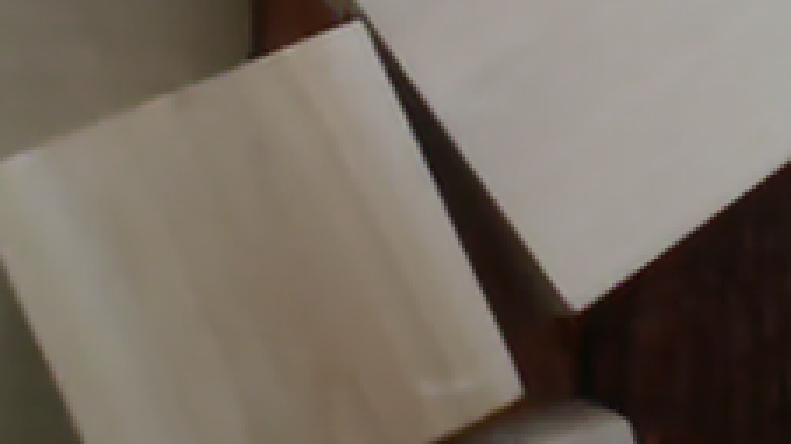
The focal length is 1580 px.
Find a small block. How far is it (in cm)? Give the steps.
Location: (218, 232)
Opposite edges: (58, 380), (443, 212)
Apparent span = √((443 - 58)² + (380 - 212)²) = 420 px
Real span ≈ 5.7 cm
Distance = focal length · real span / apparent span = 1580 · 5.7 / 420 = 21.4 cm
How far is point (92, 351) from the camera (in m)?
0.216
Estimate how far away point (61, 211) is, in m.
0.218
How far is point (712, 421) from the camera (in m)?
0.292
